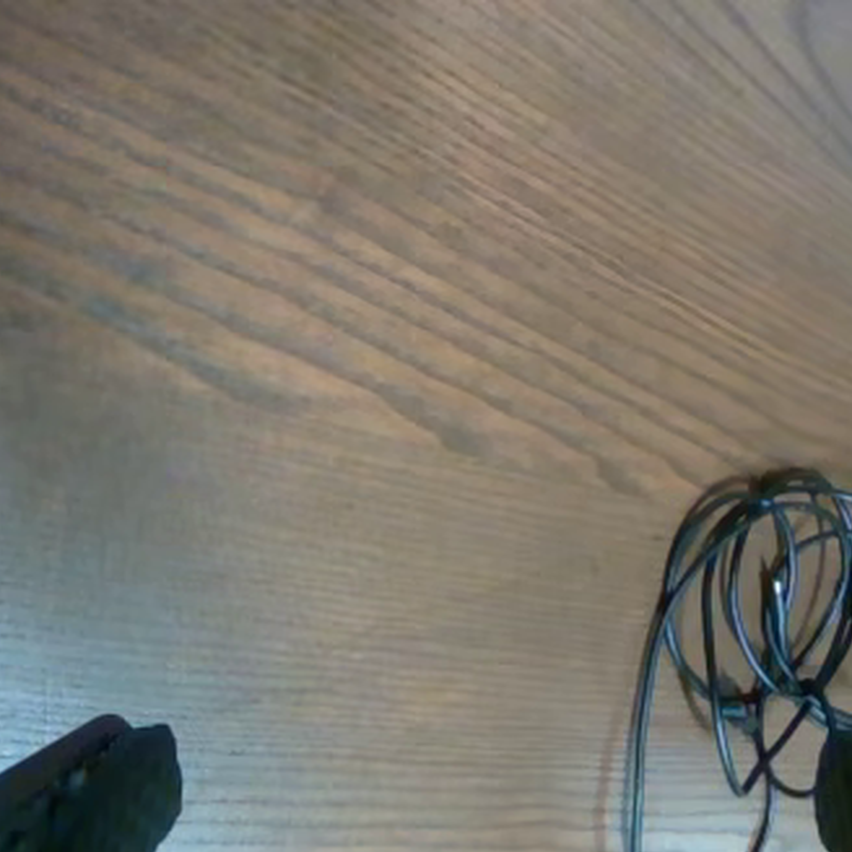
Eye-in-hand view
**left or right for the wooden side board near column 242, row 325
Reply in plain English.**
Confirmed: left.

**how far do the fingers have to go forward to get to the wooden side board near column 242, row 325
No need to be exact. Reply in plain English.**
The wooden side board near column 242, row 325: 197 millimetres.

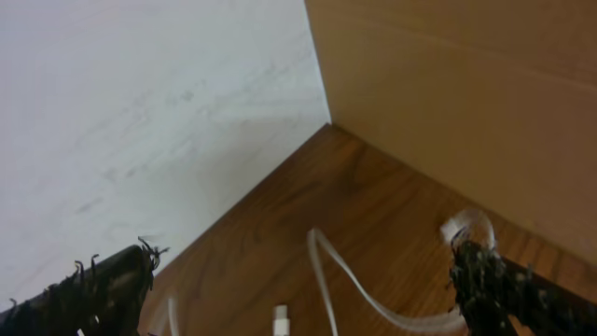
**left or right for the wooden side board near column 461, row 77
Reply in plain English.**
Confirmed: right.

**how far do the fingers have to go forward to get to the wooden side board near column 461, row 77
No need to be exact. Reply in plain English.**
The wooden side board near column 461, row 77: 170 millimetres.

